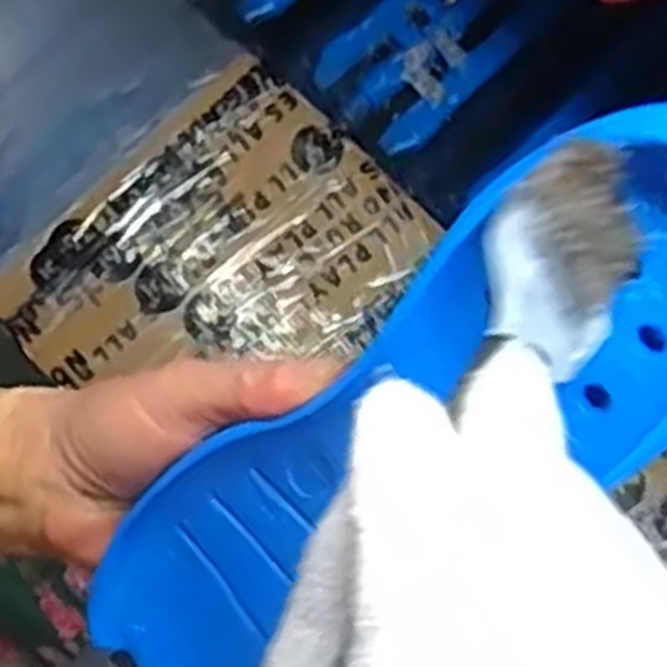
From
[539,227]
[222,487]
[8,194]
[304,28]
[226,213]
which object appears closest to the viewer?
[539,227]

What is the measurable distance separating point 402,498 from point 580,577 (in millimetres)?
37

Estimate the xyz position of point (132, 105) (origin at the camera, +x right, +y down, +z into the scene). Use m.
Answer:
(-0.133, -0.150, 0.719)

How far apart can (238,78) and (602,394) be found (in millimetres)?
494

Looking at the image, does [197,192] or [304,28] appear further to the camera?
[304,28]

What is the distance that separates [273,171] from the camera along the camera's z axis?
69.7 cm

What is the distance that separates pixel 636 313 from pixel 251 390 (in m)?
0.104

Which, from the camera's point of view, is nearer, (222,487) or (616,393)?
(616,393)

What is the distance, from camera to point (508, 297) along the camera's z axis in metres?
0.246

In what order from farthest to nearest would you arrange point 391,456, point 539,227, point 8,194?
point 8,194 > point 539,227 > point 391,456

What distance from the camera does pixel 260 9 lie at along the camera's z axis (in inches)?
29.88

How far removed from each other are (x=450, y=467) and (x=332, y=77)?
0.586 metres

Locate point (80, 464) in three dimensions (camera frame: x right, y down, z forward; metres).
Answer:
(-0.078, 0.040, 0.330)

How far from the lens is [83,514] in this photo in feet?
1.113

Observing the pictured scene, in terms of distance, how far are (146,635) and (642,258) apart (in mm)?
187

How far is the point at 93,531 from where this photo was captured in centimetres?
33.9

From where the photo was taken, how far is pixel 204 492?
320 millimetres

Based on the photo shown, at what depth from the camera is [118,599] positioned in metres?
0.331

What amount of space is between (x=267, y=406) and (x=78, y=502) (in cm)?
8.4

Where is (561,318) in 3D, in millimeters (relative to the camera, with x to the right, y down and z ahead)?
(53, -3, 253)

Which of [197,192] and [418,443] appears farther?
[197,192]

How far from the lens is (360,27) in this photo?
76.6 cm

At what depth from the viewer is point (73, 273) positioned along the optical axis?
2.259 ft
